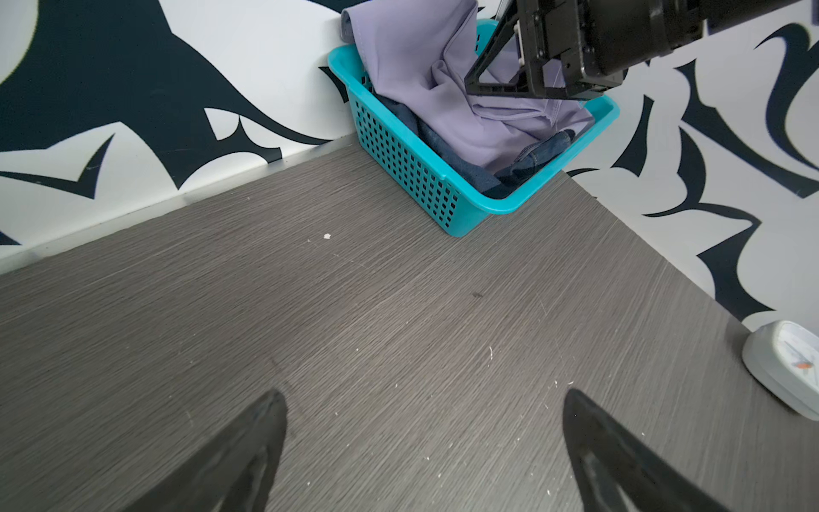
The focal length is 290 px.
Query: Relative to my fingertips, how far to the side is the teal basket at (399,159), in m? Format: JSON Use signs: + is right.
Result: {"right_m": -0.019}
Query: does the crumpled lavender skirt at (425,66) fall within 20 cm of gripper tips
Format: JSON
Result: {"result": false}
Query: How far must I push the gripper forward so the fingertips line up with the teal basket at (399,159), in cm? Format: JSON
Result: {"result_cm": 27.7}
